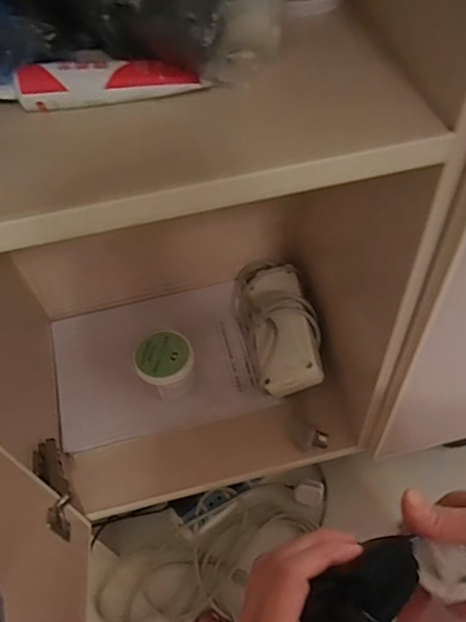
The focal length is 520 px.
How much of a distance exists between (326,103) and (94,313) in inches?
19.55

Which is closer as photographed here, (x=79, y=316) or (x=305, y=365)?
(x=305, y=365)

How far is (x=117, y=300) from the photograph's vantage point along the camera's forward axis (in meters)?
0.78

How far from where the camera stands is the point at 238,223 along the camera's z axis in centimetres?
77.5

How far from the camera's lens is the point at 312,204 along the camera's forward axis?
2.522 feet

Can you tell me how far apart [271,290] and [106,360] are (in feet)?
0.83

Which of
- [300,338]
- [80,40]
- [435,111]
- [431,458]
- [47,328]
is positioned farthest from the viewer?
[431,458]

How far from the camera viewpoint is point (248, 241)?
2.573 feet

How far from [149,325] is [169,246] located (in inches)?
4.65

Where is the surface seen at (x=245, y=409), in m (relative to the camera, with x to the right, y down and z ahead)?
(0.018, 0.137, 0.710)

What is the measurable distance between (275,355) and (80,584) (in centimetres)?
35.4

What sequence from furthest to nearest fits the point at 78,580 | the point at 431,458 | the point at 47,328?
the point at 431,458 → the point at 47,328 → the point at 78,580

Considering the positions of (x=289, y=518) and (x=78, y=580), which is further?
(x=289, y=518)

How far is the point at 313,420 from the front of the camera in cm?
68.2

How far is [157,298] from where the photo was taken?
2.591 feet

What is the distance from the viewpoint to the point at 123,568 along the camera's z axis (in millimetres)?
780

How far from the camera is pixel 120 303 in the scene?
0.78m

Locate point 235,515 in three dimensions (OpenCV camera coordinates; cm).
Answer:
(0.4, 32.9, 80.6)

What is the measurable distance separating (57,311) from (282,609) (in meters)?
0.60

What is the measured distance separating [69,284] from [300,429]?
14.84 inches

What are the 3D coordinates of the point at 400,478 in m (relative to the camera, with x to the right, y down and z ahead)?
(0.288, 0.288, 0.853)

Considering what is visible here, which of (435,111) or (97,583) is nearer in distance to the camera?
(435,111)

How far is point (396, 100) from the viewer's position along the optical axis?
34.5cm
